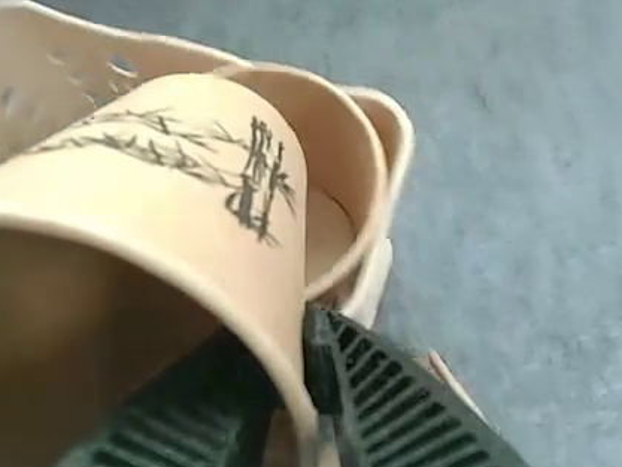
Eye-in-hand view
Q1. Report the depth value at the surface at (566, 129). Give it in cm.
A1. Somewhere near 34.9 cm.

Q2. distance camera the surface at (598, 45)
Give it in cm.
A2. 36.1 cm from the camera.

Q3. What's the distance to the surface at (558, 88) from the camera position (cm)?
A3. Approximately 35.6 cm.

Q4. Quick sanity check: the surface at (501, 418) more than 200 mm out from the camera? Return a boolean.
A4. true

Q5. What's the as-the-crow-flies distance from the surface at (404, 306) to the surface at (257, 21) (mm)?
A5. I get 185 mm.

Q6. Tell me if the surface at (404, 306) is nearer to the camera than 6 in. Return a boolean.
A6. false

